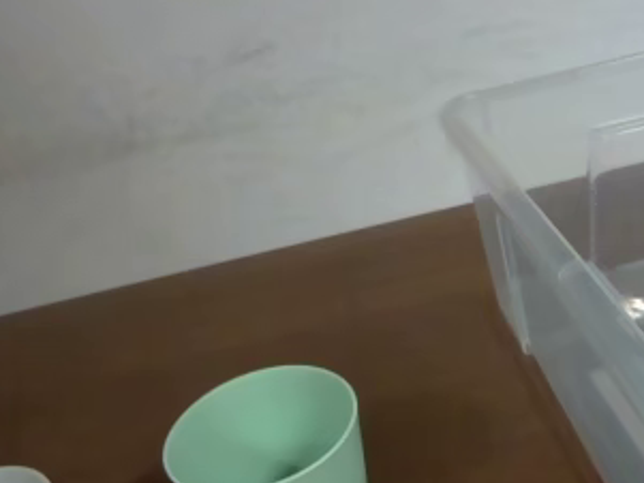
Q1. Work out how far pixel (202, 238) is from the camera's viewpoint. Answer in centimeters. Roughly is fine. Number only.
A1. 64

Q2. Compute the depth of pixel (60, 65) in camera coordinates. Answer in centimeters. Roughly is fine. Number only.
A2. 58

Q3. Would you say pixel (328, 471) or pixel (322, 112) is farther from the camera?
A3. pixel (322, 112)

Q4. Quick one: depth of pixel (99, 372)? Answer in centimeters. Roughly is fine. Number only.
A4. 52

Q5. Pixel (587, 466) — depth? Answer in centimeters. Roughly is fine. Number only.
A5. 32

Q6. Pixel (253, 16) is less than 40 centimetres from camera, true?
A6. No

